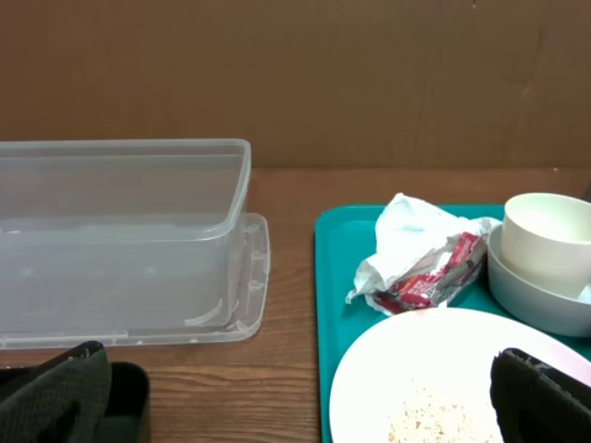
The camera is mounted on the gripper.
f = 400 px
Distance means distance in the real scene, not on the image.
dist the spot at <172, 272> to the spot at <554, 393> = 252 millimetres
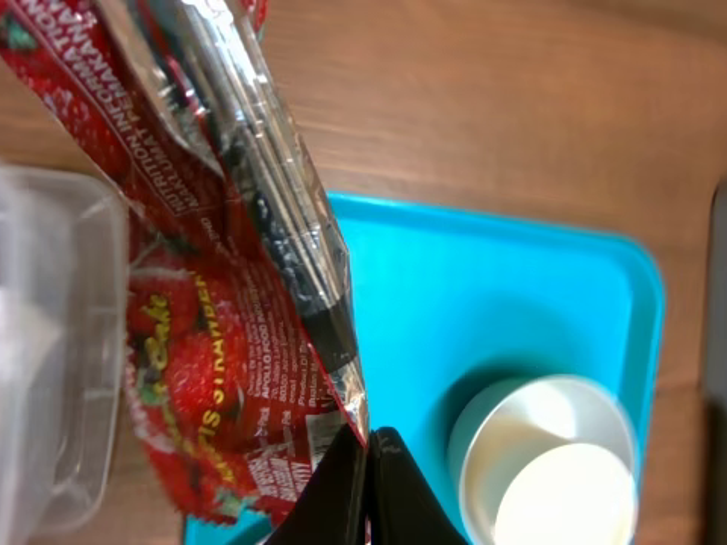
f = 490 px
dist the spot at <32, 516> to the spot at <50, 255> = 142 millimetres
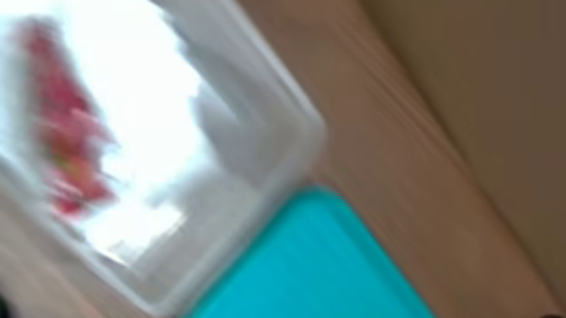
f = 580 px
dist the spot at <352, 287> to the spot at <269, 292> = 97 millimetres
